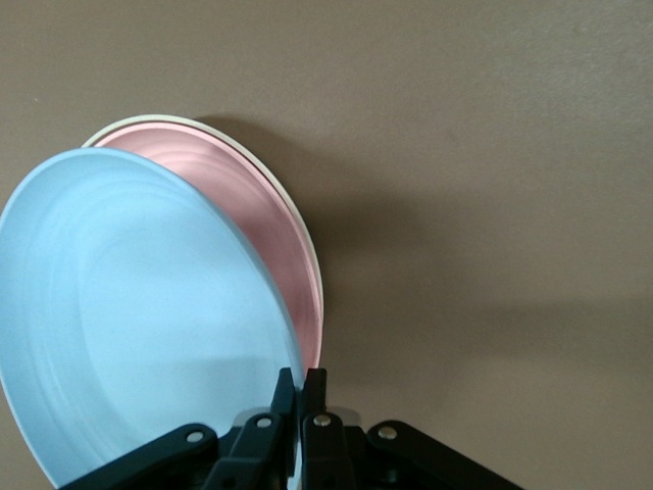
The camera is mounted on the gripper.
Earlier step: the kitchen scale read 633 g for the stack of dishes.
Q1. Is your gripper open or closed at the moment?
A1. Closed, or nearly so.

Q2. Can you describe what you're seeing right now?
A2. I see my black gripper at the edge of a light blue plate, with a pink plate and a cream-rimmed one behind it against a plain brownish surface.

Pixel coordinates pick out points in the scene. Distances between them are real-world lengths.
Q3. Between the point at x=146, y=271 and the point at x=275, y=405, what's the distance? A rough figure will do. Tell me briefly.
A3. About 117 mm.

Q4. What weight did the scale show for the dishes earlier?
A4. 633 g

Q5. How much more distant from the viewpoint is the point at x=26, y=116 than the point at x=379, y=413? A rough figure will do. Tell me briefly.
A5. About 41 mm.

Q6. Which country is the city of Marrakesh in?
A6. Marrakesh is in Morocco.

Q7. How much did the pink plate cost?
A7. I can't tell its price from here.

